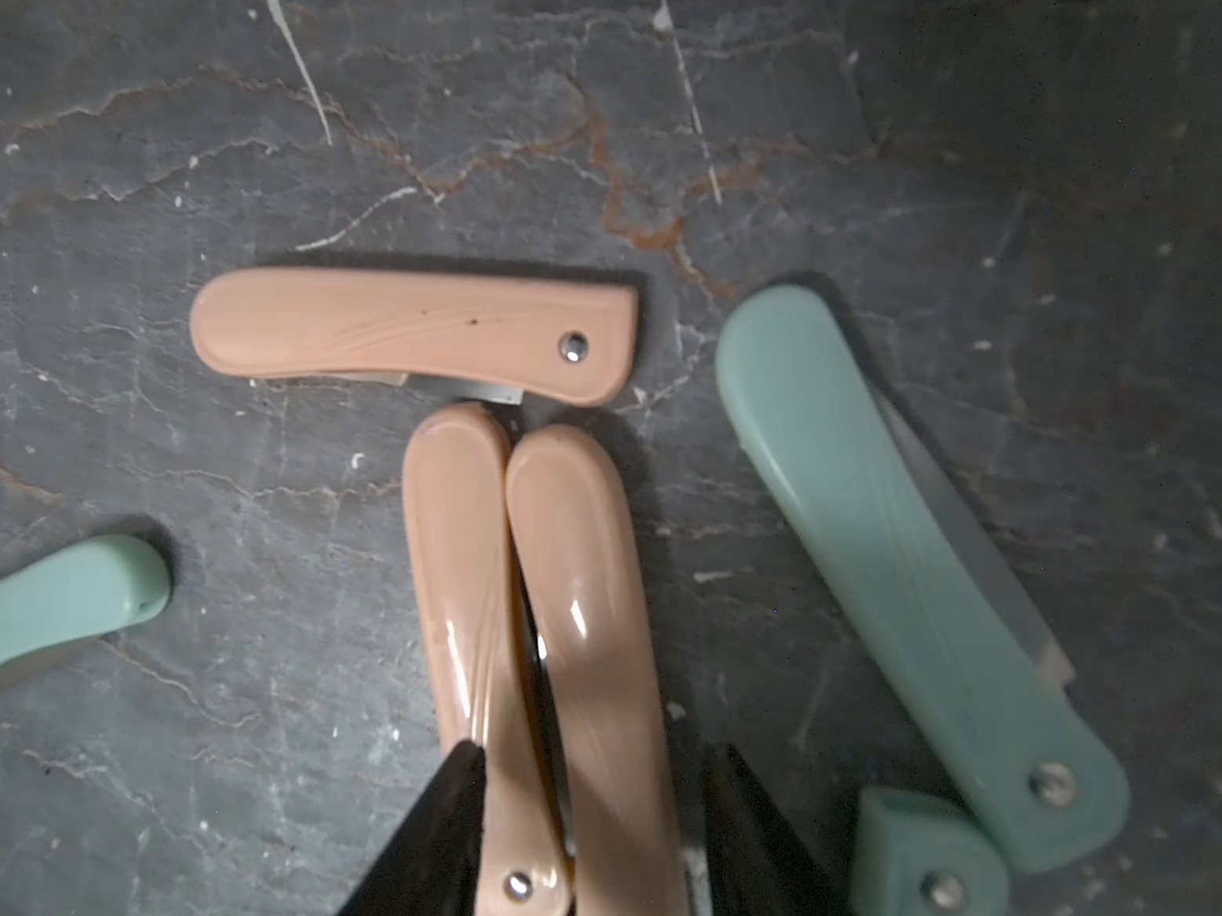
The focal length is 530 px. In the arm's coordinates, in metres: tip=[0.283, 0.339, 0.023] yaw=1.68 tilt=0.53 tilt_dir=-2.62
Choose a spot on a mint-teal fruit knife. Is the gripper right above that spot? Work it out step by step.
Mint-teal fruit knife: pixel (96, 588)
Going straight down, the gripper lands at: (607, 753)
Error right in the picture ≈ -0.127 m
Error up in the picture ≈ 0.021 m
Picture right, in the arm's axes = (cos(yaw), sin(yaw)) = (cos(1.68), sin(1.68)) = (-0.109, 0.994)
Picture up, in the arm's axes = (-sin(yaw), cos(yaw)) = (-0.994, -0.109)
Move = error right × picture right + error up × picture up = -0.127 × (-0.109, 0.994) + 0.021 × (-0.994, -0.109) = (-0.007, -0.129) m
New position = tip + move = (0.283, 0.339) + (-0.007, -0.129) = (0.276, 0.210) m
Length of the move = √((-0.007)² + (-0.129)²) = 0.129 m
Lined up (within 0.02 m)? 0.129 ≥ 0.02, so no
